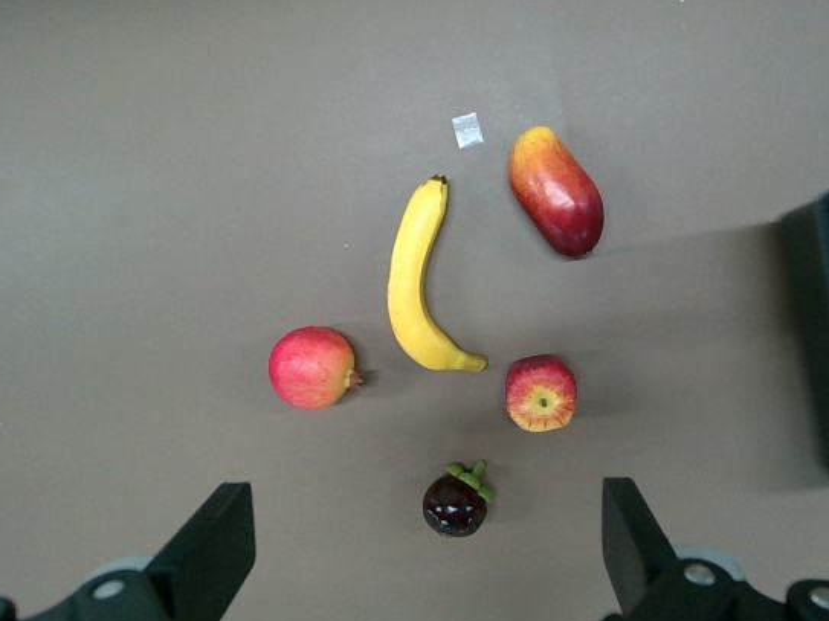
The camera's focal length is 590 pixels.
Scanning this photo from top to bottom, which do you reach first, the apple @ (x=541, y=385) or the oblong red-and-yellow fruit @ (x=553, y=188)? The oblong red-and-yellow fruit.
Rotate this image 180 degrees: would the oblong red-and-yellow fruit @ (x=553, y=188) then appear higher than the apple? No.
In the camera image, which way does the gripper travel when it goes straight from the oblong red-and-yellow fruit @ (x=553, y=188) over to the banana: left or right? Left.
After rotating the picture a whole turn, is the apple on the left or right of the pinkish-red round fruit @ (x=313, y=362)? Right.
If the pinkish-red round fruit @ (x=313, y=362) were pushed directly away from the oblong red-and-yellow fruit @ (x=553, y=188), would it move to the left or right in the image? Left.
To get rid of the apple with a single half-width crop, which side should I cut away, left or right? Right.
